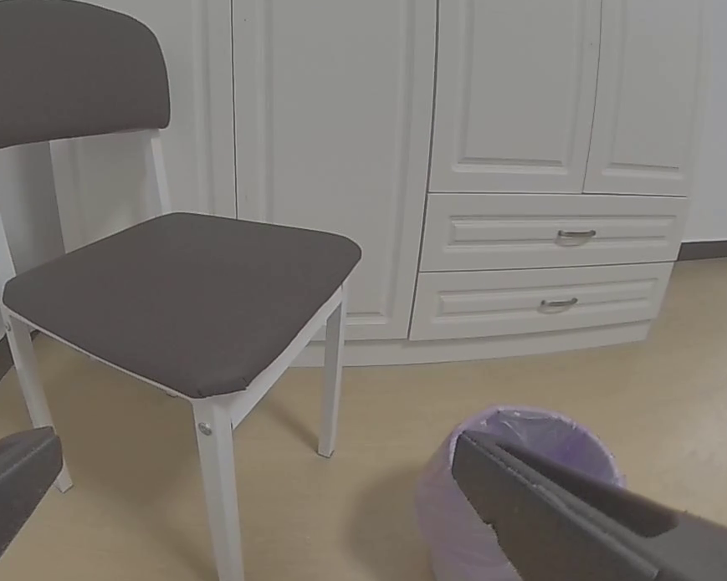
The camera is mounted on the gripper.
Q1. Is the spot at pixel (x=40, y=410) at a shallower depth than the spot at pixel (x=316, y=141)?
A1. yes

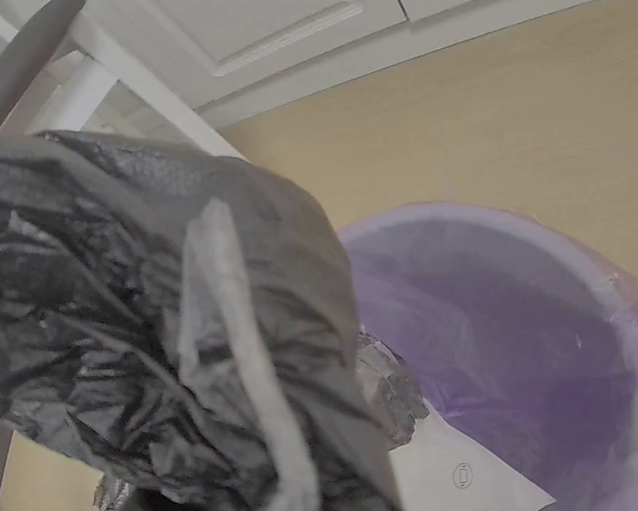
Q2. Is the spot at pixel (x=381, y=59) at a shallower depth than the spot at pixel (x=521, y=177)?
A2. no

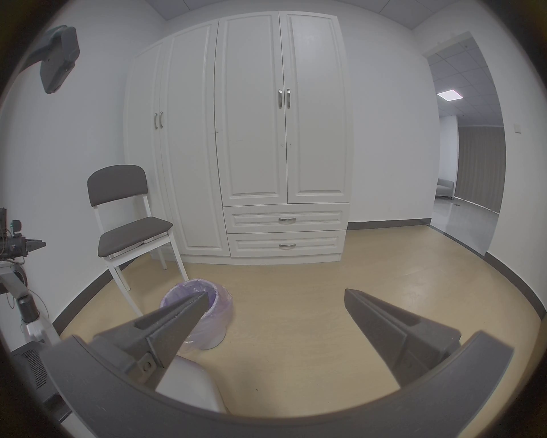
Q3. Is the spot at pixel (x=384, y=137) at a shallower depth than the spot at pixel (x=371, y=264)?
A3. no

